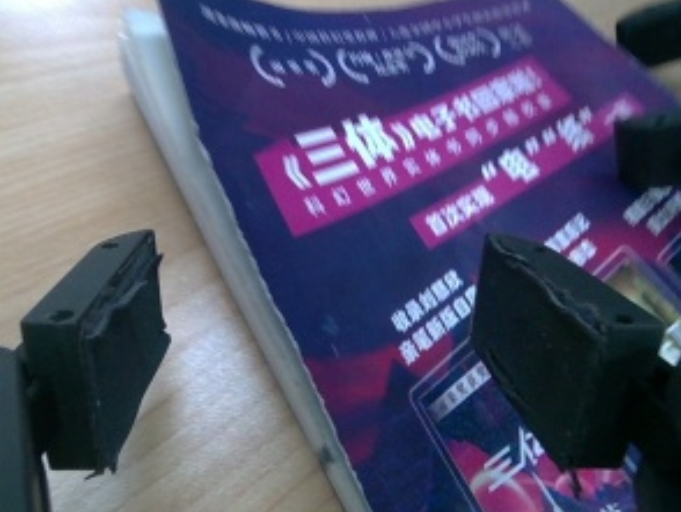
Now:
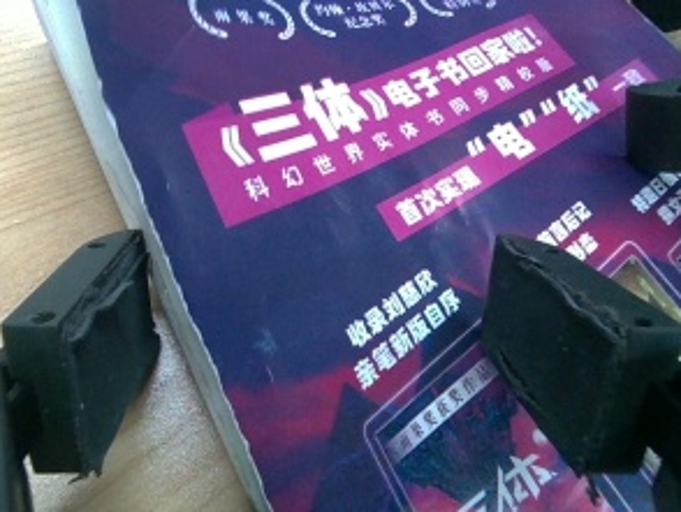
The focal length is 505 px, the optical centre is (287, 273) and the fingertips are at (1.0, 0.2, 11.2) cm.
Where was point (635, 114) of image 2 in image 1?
[622, 141]
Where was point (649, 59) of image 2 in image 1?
[635, 94]
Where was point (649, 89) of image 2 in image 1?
[632, 121]
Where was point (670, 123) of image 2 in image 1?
[652, 148]
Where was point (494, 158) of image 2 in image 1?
[505, 180]
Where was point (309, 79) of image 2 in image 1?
[349, 117]
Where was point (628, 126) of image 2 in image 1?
[618, 151]
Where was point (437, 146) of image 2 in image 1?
[457, 171]
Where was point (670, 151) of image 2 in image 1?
[655, 172]
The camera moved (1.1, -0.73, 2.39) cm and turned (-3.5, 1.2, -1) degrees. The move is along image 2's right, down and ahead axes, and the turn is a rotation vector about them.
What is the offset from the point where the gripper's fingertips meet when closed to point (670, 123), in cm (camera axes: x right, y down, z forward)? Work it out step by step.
In image 1: (652, 148)
Lens distortion: small
With the camera's turn undone = (652, 148) rotated by (3.5, -1.2, 1) degrees = (644, 123)
Parallax in x = 644 - 670 = -26 px
Pixels from centre = 644 - 287 = 357 px
Depth = (focal length × move right - pixels from centre × move ahead) / parallax = (505 × 1.1 - 357 × 2.39) / (-26) = (555.5 - 853.23) / (-26) = -297.73 / (-26) = 11.5 cm
Right of the camera ≈ 8.9 cm
Down from the camera ≈ -3.4 cm
Offset = (right, down, depth) - fingertips = (8.9, -3.4, 11.5) - (1.0, 0.2, 11.2) = (7.9, -3.6, 0.3) cm
Between the fingers? no
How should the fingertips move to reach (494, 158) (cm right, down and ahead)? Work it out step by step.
In image 1: (505, 180)
Lens distortion: small
With the camera's turn undone = (505, 180) rotated by (3.5, -1.2, 1) degrees = (497, 152)
Parallax in y = 152 - 158 = -6 px, too small to triangulate
Estimated depth ≈ 12.9 cm
Right of the camera = (x - centre x) × depth / focal length = (494 - 287) × 12.9 / 505 = 5.3 cm
Down from the camera = (y - centre y) × depth / focal length = (158 - 273) × 12.9 / 505 = -2.9 cm
Offset = (right, down, depth) - fingertips = (5.3, -2.9, 12.9) - (1.0, 0.2, 11.2) = (4.3, -3.1, 1.7) cm
Between the fingers? no
